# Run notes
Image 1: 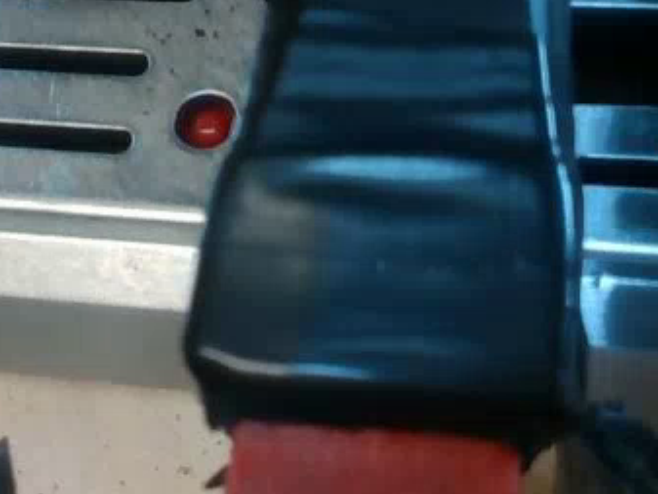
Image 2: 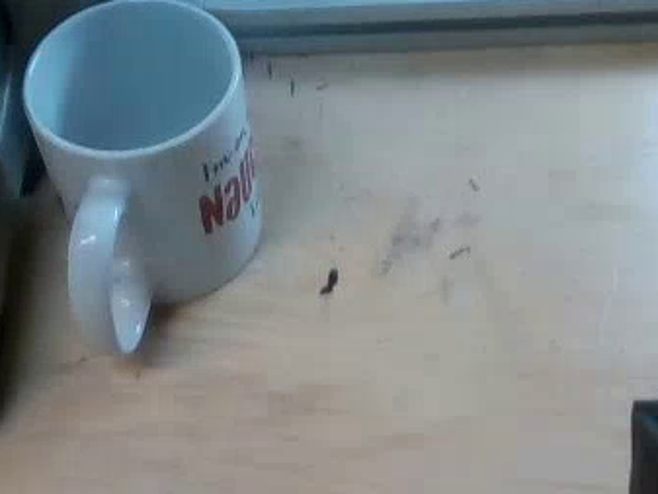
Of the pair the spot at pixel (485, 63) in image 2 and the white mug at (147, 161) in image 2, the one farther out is the spot at pixel (485, 63) in image 2.
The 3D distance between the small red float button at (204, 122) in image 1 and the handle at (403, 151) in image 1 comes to 12.7 cm.
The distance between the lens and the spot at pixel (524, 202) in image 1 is 8.4 cm.
